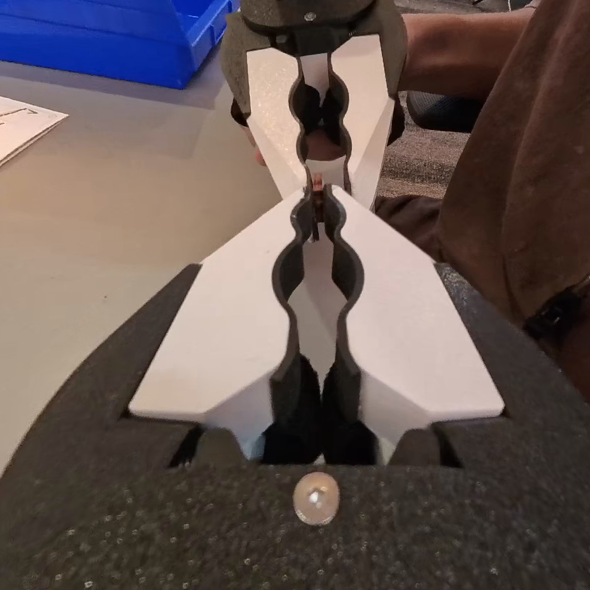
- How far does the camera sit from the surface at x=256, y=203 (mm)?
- Roughly 305 mm.
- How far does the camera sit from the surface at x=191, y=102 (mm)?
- Roughly 373 mm.
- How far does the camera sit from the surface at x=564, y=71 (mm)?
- Roughly 173 mm.
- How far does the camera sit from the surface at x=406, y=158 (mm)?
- Roughly 1361 mm.
